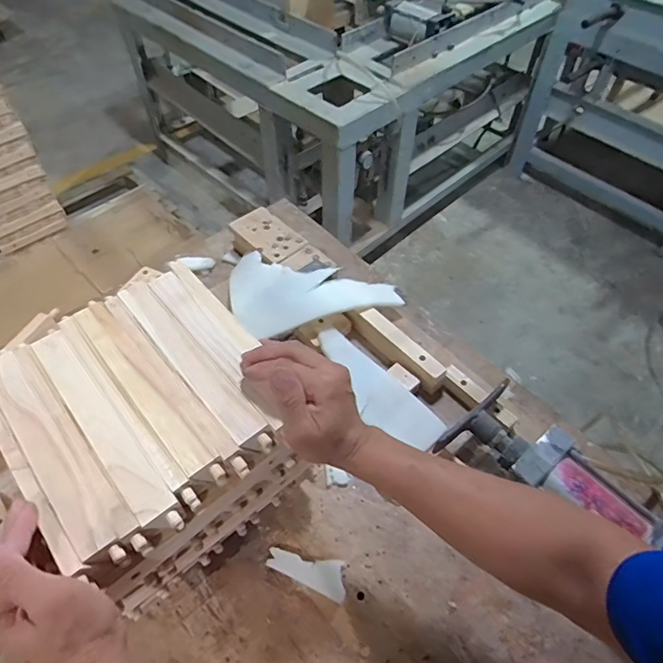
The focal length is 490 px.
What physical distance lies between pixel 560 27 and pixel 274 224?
1.953 meters

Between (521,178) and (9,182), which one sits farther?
(521,178)

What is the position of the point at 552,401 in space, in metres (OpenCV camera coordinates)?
(0.778, 0.247, 1.741)

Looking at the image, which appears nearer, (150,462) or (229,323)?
(150,462)

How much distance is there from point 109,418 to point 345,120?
130.9 centimetres

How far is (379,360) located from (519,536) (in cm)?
42.4

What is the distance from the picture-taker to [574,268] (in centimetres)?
198.6

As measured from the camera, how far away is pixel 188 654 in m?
0.565

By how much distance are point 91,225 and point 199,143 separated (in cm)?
89.2

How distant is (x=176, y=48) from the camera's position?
1956 mm

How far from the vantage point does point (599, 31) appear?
6.386 feet

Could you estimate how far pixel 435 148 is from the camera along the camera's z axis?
1.950 metres

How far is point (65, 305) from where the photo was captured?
71.44 inches

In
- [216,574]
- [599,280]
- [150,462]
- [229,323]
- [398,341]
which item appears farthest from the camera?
[599,280]

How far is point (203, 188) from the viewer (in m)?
2.340

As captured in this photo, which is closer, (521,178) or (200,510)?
(200,510)

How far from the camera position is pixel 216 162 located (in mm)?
2487

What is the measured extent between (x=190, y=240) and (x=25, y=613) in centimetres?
180.6

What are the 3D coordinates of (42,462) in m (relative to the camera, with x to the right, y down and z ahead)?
(-0.264, 0.120, 0.452)

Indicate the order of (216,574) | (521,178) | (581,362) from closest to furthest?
(216,574)
(581,362)
(521,178)

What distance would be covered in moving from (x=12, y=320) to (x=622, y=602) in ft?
6.376

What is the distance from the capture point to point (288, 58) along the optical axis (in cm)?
181.1

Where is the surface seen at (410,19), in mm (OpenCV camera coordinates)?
(281, -1103, 1750)
